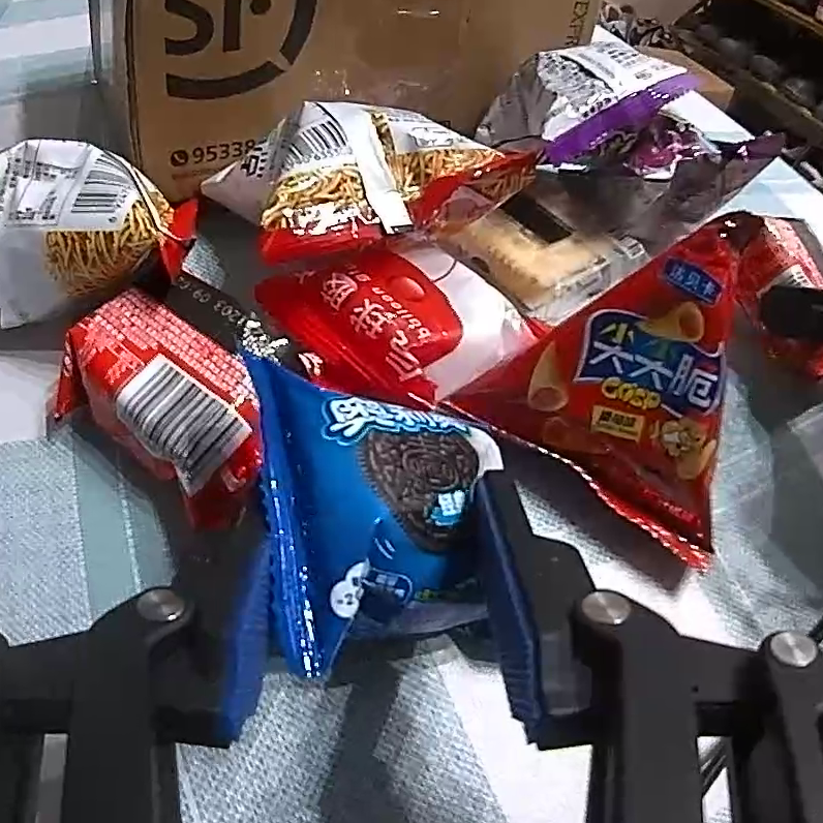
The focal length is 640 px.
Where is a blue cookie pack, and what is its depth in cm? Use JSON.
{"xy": [365, 486], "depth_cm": 10.8}
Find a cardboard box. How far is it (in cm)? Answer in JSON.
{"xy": [234, 10], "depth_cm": 18.4}
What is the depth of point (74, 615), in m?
0.12
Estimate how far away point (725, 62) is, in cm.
138.1
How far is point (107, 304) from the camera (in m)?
0.15
